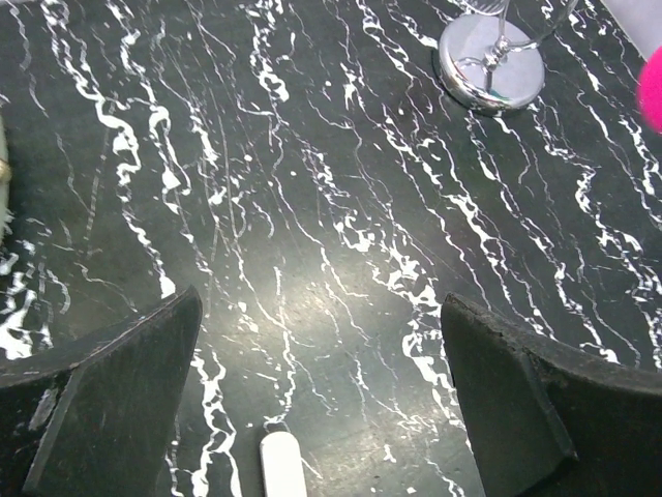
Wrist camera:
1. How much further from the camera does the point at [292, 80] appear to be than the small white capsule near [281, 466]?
6.1 inches
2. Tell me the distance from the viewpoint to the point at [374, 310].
15.4 inches
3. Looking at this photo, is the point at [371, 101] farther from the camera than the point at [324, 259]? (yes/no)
yes
